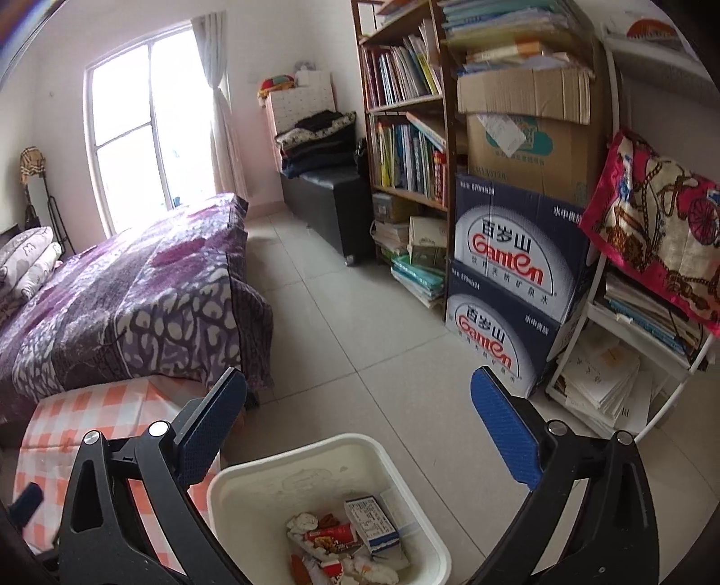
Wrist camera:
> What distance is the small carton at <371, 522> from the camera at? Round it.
About 32 centimeters.
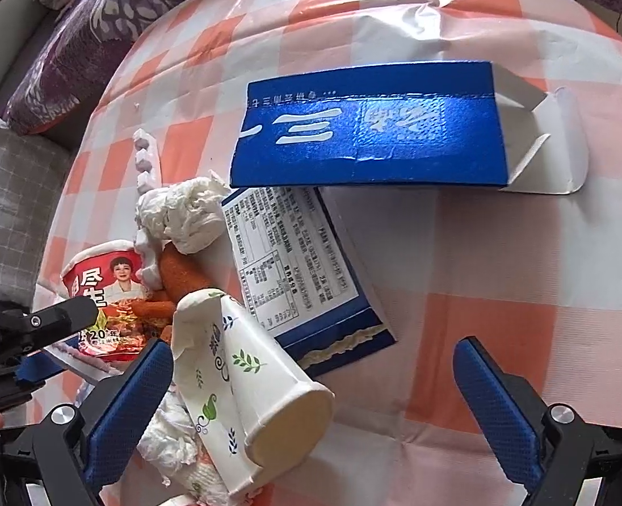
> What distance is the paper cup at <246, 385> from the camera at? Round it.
About 11 centimeters.
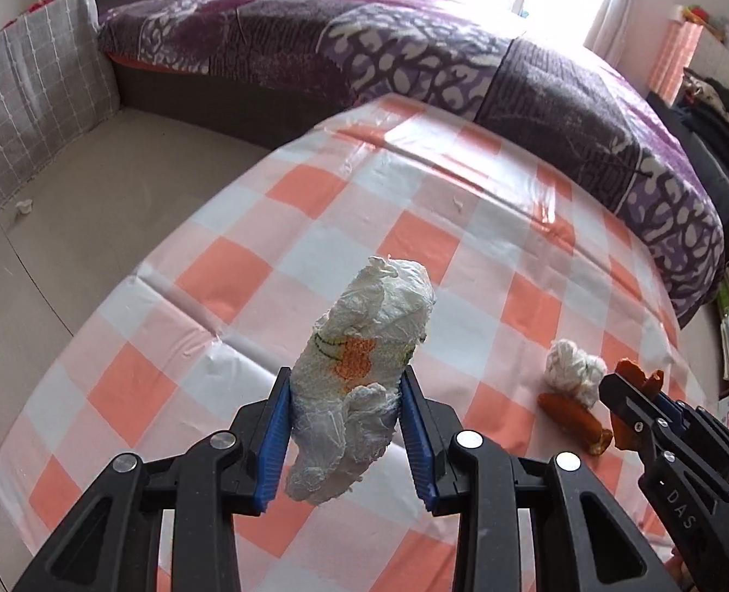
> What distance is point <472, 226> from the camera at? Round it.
About 29 centimeters.
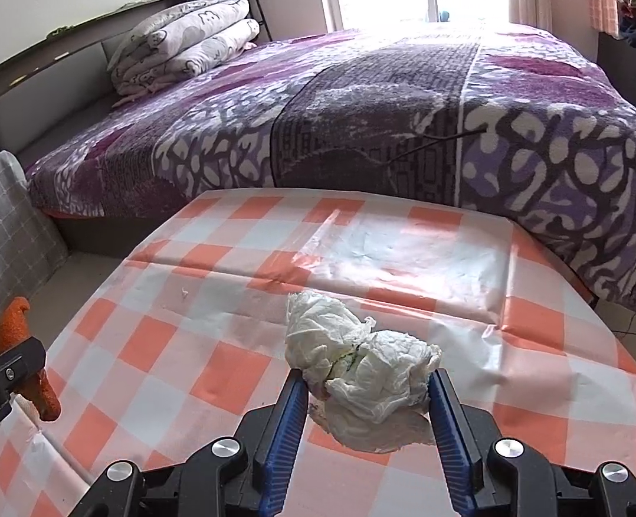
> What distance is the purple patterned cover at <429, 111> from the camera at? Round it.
About 40 centimeters.
